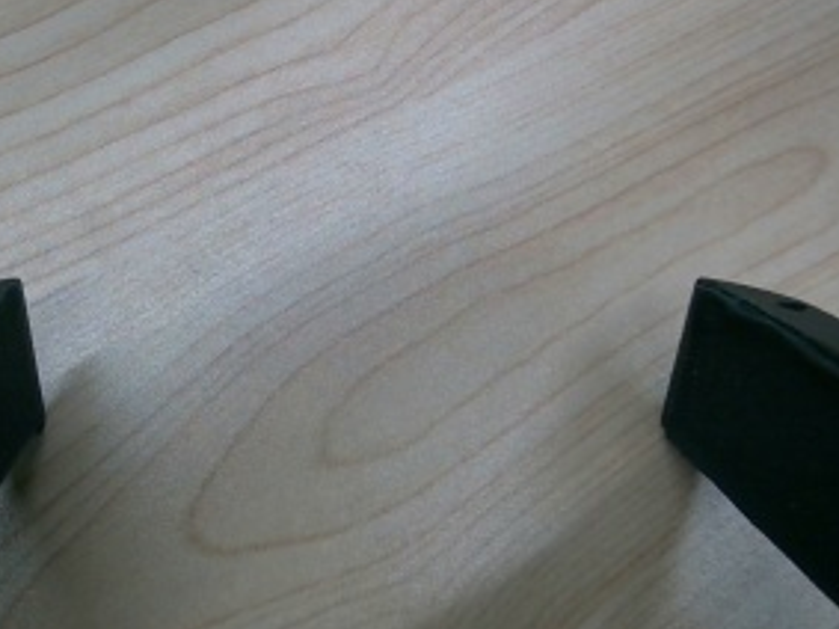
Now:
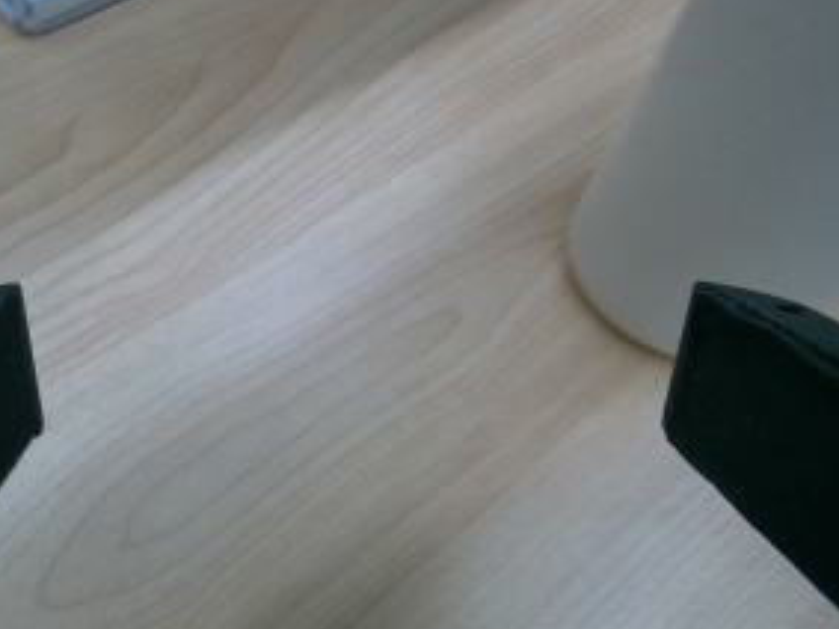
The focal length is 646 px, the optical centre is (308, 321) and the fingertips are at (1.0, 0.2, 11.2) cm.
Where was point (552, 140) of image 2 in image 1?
out of view
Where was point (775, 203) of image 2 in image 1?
out of view
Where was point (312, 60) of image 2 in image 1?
out of view
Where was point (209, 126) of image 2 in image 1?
out of view
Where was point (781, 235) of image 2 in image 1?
out of view
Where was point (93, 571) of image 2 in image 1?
[274, 499]
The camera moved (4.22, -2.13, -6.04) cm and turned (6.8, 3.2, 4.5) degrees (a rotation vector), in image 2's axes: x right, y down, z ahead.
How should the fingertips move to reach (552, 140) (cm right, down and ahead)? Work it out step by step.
Match in image 1: out of view, so can't triangulate
Depth ~ 21.8 cm
Right of the camera = (x - centre x) * depth / focal length = (552 - 308) * 21.8 / 646 = 8.2 cm
Down from the camera = (y - centre y) * depth / focal length = (140 - 321) * 21.8 / 646 = -6.1 cm
Offset = (right, down, depth) - fingertips = (8.2, -6.1, 21.8) - (1.0, 0.2, 11.2) = (7.2, -6.3, 10.6) cm
Is that point where the fingertips would close? no
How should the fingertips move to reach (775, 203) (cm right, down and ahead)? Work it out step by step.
Match in image 1: out of view, so can't triangulate
Depth ~ 12.9 cm
Right of the camera = (x - centre x) * depth / focal length = (775 - 308) * 12.9 / 646 = 9.3 cm
Down from the camera = (y - centre y) * depth / focal length = (203 - 321) * 12.9 / 646 = -2.4 cm
Offset = (right, down, depth) - fingertips = (9.3, -2.4, 12.9) - (1.0, 0.2, 11.2) = (8.3, -2.6, 1.7) cm
Is that point where the fingertips would close? no
